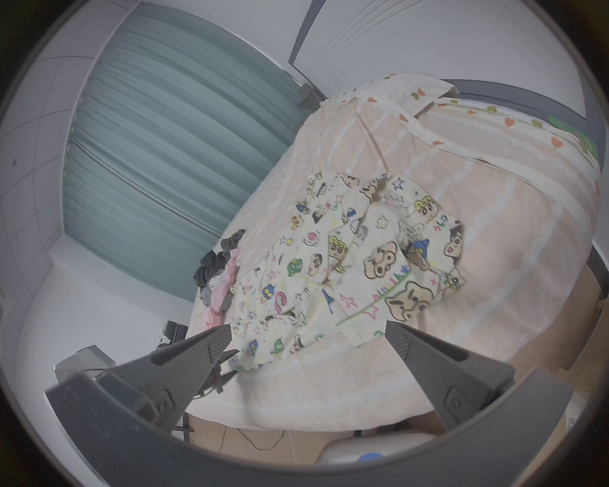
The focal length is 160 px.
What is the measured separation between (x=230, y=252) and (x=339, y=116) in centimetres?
79.4

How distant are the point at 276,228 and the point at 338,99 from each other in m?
0.581

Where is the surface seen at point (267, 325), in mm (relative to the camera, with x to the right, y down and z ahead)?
(-82, 180, 336)

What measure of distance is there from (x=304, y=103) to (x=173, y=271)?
2.550 m

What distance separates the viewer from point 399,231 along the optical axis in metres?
0.211

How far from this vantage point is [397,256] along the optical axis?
5.93 inches

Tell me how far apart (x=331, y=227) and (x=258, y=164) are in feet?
4.649

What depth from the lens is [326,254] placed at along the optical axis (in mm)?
318

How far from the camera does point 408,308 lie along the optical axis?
14.2 cm

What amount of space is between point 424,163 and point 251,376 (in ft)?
1.868

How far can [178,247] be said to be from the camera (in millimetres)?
1742

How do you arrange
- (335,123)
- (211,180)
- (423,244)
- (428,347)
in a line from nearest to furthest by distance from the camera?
(428,347), (423,244), (335,123), (211,180)

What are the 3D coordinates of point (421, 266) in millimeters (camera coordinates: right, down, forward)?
(131, 25, 159)

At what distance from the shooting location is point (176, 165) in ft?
4.046

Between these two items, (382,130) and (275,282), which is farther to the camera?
(275,282)

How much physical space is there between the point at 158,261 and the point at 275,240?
87.99 inches

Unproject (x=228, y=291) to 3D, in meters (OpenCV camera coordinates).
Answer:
(-0.299, 0.188, 0.595)

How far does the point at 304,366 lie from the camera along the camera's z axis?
0.237 metres

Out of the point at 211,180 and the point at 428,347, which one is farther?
the point at 211,180

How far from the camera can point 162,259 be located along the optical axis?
175.1 cm

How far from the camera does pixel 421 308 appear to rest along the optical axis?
0.443 ft

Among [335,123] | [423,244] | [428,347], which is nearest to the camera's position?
[428,347]

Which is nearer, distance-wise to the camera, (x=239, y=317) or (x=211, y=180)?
(x=239, y=317)
